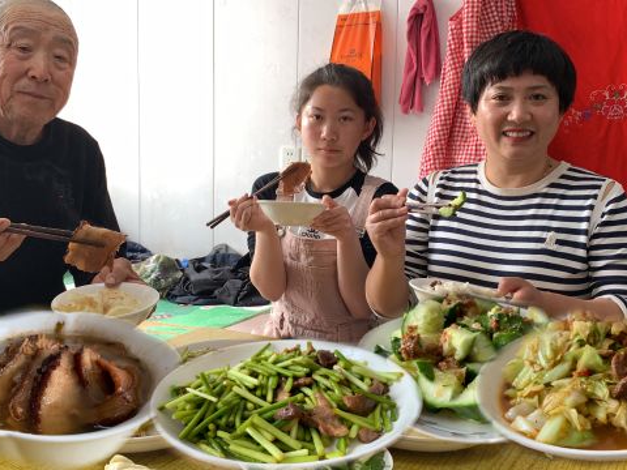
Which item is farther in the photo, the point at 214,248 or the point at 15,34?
the point at 214,248

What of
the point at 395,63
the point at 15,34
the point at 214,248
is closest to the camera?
the point at 15,34

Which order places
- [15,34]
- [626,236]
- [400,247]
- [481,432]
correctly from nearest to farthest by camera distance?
1. [481,432]
2. [15,34]
3. [400,247]
4. [626,236]

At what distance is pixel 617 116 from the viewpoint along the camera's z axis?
2.17 meters

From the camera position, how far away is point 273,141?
3312 mm

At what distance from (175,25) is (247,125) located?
0.82 meters

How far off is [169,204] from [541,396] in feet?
11.2

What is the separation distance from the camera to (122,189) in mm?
3903

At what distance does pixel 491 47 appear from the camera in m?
1.19

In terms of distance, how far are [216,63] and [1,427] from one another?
10.8 feet

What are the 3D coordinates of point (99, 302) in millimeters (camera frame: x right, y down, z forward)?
(-238, 75, 630)

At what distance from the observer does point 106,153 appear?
153 inches

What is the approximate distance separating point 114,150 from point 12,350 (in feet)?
12.0

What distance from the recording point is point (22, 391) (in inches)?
16.3

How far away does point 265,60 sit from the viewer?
128 inches

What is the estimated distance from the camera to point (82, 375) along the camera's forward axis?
1.44 ft

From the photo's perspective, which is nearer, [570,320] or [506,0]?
[570,320]

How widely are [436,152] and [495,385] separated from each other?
197 cm

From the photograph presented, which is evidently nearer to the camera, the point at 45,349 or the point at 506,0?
the point at 45,349

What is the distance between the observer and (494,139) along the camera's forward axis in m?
1.19

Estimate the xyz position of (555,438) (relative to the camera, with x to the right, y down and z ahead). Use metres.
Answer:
(0.20, 0.17, 0.49)

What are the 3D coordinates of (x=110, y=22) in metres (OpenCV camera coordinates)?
(-1.34, -1.40, 3.73)

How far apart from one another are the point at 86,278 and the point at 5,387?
0.34 meters
